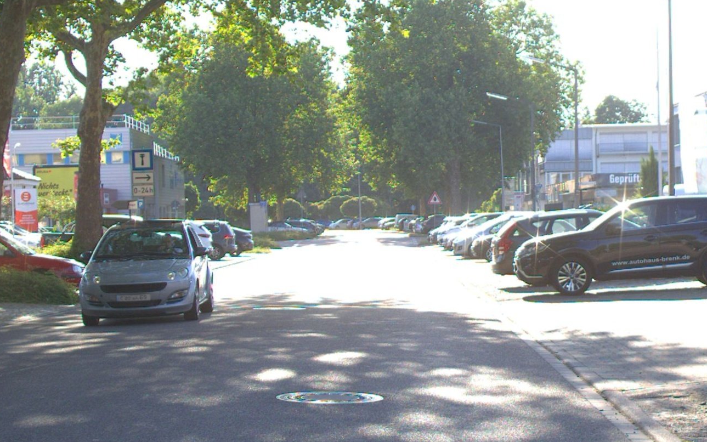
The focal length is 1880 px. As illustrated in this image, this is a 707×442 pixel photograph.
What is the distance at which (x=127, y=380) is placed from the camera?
17.1 metres

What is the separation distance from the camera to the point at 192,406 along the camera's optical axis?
48.2 feet

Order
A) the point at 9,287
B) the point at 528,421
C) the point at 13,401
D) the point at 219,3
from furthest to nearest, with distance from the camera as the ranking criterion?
the point at 219,3, the point at 9,287, the point at 13,401, the point at 528,421

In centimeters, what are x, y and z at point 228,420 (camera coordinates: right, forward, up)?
(-91, 1382, -146)

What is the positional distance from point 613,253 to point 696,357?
1466 centimetres

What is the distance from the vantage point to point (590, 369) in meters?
18.1

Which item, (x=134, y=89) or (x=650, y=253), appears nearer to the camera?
(x=650, y=253)

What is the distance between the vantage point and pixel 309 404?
14809mm

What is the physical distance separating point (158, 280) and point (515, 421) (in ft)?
46.3

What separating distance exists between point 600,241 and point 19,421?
20242 millimetres

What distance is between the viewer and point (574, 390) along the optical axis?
16130mm

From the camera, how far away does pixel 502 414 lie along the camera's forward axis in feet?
46.8

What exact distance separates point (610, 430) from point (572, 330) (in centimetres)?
1026

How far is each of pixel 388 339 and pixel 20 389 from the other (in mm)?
6570

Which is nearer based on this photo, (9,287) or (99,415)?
(99,415)

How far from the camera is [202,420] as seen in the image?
13728 millimetres

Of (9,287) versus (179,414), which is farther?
(9,287)

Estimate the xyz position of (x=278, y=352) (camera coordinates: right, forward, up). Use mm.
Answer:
(-797, 20004, -1395)

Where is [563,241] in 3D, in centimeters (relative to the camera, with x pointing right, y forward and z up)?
(374, 3332, -35)

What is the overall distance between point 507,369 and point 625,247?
1558cm

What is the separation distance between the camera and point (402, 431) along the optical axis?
13.2 metres

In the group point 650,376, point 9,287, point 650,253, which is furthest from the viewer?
point 9,287

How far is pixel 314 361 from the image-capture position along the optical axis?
1893cm
